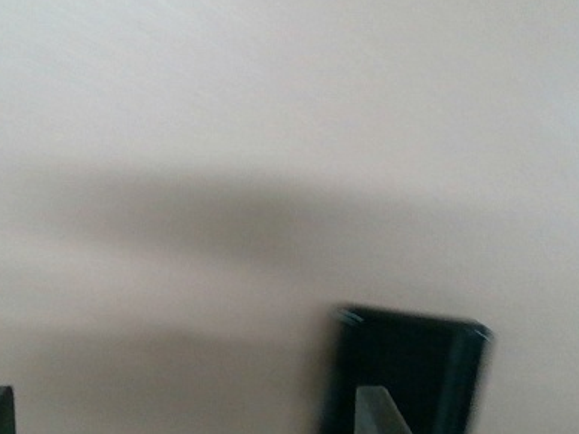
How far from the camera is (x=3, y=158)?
232 millimetres

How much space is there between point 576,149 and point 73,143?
0.22 meters

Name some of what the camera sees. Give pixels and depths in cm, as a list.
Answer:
- phone [411, 391]: 27.7 cm

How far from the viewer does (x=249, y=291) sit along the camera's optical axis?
26.3cm

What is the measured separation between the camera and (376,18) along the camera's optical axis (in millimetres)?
248

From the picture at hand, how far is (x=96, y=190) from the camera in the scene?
241 mm

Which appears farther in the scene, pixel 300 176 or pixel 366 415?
pixel 300 176

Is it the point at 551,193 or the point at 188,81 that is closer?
the point at 188,81

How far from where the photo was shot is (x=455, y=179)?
26.9cm

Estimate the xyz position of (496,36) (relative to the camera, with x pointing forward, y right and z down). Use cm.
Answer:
(25.9, 9.0, -7.9)

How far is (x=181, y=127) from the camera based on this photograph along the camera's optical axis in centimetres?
24.3

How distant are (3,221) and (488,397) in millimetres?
239

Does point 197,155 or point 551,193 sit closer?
point 197,155

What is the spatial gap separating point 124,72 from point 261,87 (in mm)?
58

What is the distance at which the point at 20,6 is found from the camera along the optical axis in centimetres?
22.1

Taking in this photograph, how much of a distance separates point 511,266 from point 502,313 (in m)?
0.02

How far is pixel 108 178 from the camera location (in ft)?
0.79

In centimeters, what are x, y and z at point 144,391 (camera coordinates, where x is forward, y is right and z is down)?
(26.4, -6.7, 8.0)
